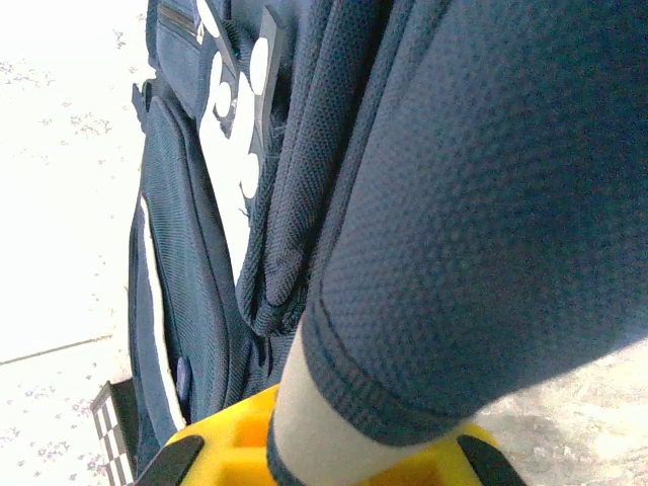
Question: I'd like to know how much farther the spot at pixel (59, 383) is than the spot at pixel (53, 64) from where the camera is. (in cm)
Answer: 34.9 centimetres.

Question: For this image, is the spot at pixel (78, 269) less than 30 centimetres away from the camera? Reply YES or NO.
Answer: NO.

Question: How far does the camera sit from the spot at pixel (124, 435)? (in cm)
Answer: 53.8 centimetres.

Question: Taking depth into account, what's the distance between the spot at pixel (90, 426) and the spot at pixel (124, 435)? (in cm)
Answer: 27.8 centimetres.

Question: What's the z-distance of the spot at pixel (217, 441) from the camera? (in cm)
Answer: 6.3 centimetres.

Question: Tell me if the spot at pixel (90, 426) is farther away than the spot at pixel (21, 158). Reply YES or NO.
Answer: YES.

Question: how far away is the spot at pixel (217, 441) from the spot at pixel (59, 383)
(in cm)
Answer: 89.8 centimetres.

Question: Give me the direct distance from the spot at pixel (21, 158) to the spot at pixel (78, 269). (in cm)
Answer: 25.3 centimetres.

